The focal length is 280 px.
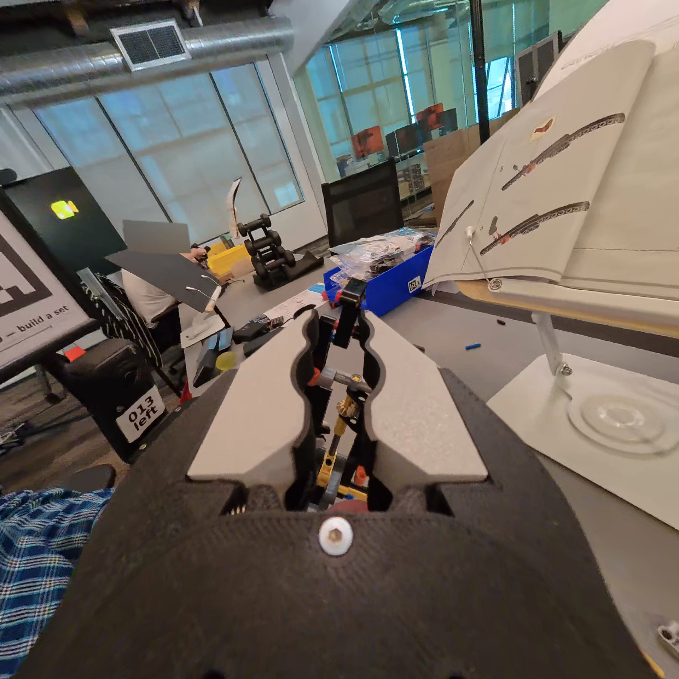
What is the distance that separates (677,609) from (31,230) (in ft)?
3.201

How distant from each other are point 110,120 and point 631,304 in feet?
18.417

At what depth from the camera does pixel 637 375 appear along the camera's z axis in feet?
1.120

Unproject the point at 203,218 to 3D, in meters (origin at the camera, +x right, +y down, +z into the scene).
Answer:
(-2.208, -1.972, 4.625)

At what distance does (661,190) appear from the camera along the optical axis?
20.6cm

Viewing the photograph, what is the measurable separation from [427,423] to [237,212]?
5522 millimetres

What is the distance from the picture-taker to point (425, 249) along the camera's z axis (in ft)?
2.235

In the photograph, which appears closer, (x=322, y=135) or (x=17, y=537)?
(x=17, y=537)

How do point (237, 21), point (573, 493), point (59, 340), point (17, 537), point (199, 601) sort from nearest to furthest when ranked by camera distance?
point (199, 601), point (17, 537), point (573, 493), point (59, 340), point (237, 21)

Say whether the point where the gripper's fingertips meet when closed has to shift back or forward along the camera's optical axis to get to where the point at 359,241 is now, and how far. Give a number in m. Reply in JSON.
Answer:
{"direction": "forward", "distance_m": 0.626}

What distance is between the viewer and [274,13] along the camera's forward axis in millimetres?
3902

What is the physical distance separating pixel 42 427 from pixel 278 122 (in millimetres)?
5132

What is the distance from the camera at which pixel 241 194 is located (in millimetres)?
4796

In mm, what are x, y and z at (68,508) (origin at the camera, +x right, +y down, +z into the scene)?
(-265, 165, 278)

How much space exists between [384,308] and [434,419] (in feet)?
2.028

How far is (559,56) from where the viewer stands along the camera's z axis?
311mm

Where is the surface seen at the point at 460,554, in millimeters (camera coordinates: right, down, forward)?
(20, 36, 47)

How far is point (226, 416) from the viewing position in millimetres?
76

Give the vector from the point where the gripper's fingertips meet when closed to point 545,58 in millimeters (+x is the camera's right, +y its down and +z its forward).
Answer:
(1101, -1492, 1373)

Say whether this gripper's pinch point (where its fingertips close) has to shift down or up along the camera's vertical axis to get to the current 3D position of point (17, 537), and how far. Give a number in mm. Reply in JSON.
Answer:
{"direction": "down", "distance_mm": 170}

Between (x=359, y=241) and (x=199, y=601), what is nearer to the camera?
(x=199, y=601)

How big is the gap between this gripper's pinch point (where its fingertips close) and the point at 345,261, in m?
0.609

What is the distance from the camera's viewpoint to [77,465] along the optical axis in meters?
1.862

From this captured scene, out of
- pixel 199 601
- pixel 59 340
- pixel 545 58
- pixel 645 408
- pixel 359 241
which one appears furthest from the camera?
pixel 545 58

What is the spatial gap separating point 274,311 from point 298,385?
97.9 cm

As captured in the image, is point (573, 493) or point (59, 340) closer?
point (573, 493)

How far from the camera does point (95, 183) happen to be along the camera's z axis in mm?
3865
